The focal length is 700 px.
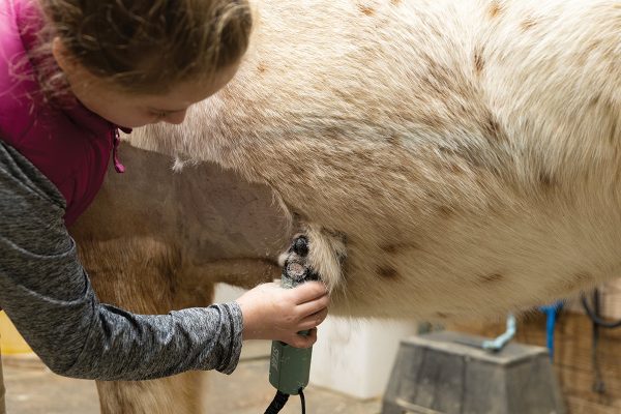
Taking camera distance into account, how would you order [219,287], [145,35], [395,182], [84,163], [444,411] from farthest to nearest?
[444,411] > [219,287] > [395,182] > [84,163] > [145,35]

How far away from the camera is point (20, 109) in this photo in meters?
0.66

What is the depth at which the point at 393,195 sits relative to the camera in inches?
37.5

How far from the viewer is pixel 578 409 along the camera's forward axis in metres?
2.15

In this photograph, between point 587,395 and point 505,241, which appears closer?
point 505,241

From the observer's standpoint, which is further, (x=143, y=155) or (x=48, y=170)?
(x=143, y=155)

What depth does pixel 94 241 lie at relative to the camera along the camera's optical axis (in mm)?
1063

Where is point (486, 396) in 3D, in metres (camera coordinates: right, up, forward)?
(0.46, -0.50, 1.84)

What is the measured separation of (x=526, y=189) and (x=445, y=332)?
135cm

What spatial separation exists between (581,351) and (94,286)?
1.64m

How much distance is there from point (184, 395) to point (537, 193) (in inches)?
25.3

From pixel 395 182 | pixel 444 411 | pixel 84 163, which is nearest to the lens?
pixel 84 163

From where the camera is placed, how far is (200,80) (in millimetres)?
653

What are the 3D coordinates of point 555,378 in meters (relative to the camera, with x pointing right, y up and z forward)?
(0.71, -0.50, 2.03)

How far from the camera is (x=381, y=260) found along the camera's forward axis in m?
1.00

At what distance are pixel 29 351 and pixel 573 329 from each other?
5.98 ft

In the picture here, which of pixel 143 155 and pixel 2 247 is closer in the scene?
pixel 2 247

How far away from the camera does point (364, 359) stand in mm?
2340

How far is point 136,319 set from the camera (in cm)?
78

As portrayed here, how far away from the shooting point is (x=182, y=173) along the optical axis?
104cm

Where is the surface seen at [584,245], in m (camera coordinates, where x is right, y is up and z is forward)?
(0.38, -0.05, 0.96)

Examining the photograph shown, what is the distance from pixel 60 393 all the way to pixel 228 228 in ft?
4.67

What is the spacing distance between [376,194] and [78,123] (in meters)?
0.41
